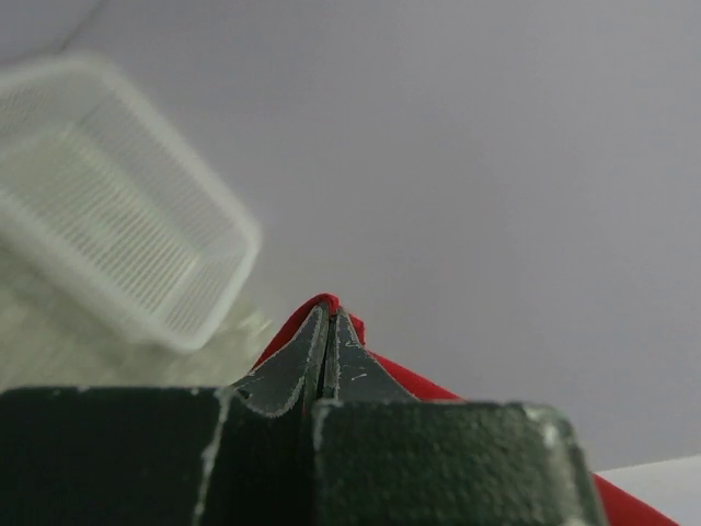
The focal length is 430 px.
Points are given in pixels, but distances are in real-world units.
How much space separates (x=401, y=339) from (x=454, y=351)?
3.84 inches

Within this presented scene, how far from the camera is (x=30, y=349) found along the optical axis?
48.4 centimetres

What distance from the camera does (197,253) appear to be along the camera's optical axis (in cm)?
70.7

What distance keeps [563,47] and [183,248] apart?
0.603 metres

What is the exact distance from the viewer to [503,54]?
0.500 m

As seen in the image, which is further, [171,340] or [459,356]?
[459,356]

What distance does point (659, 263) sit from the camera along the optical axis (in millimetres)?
614

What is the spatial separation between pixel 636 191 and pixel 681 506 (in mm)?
642

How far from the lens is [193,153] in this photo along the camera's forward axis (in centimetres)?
63.0

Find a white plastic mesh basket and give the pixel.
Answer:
[110, 219]

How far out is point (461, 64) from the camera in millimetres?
513

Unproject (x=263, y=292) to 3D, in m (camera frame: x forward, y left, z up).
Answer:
(0.757, 0.151, -0.046)

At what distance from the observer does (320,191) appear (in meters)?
0.635

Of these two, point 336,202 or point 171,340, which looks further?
point 336,202

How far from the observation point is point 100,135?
0.612 m

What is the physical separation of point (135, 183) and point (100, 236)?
0.310 feet

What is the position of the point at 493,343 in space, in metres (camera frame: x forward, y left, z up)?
(0.750, -0.253, -0.136)

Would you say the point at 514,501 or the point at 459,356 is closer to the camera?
the point at 514,501
